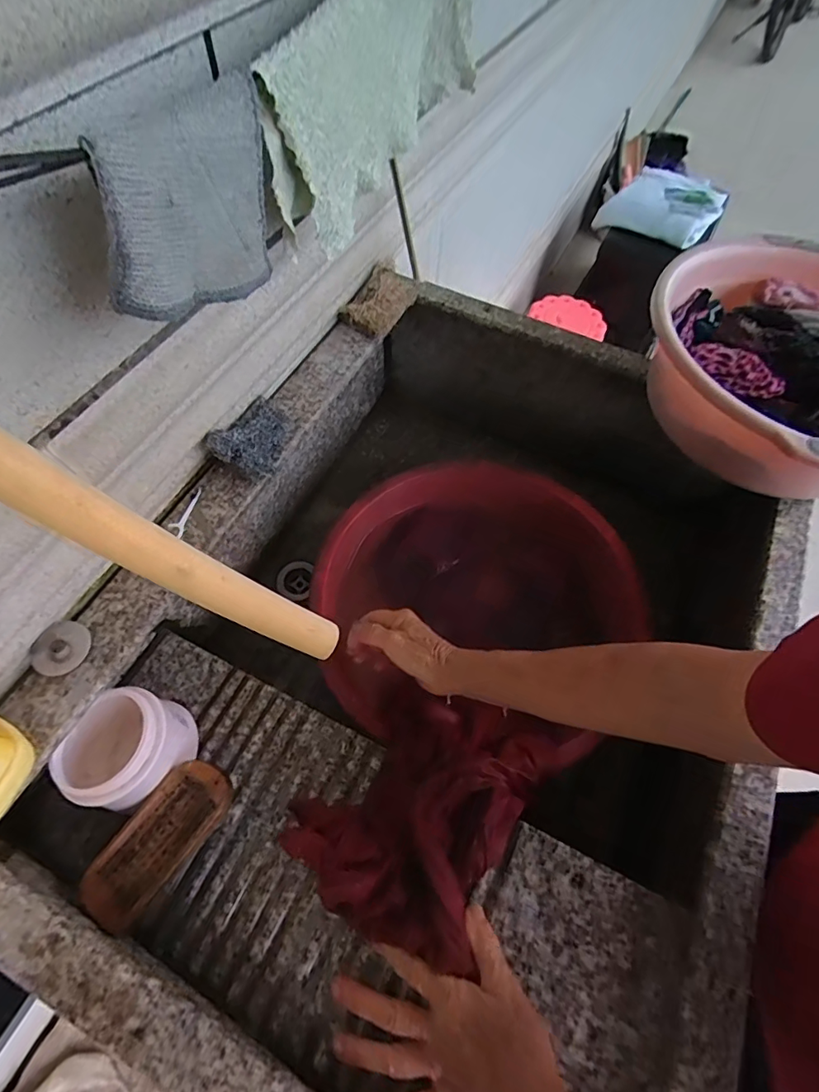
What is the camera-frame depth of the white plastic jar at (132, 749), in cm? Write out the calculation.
Edge pixels: (64, 798), (180, 704)
Actual span across the view ≈ 13.3 cm
Span in pixels = √((180 − 64)² + (798 − 704)²) = 149 px
Focal length ≈ 500 px
Distance = focal length × actual span / span in pixels = 500 × 13.3 / 149 = 44.6 cm
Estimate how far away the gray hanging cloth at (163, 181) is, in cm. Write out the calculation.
Edge pixels: (167, 95), (209, 303)
Actual span across the view ≈ 13.5 cm
Span in pixels = √((209 − 167)² + (303 − 95)²) = 212 px
Distance = focal length × actual span / span in pixels = 500 × 13.5 / 212 = 31.8 cm
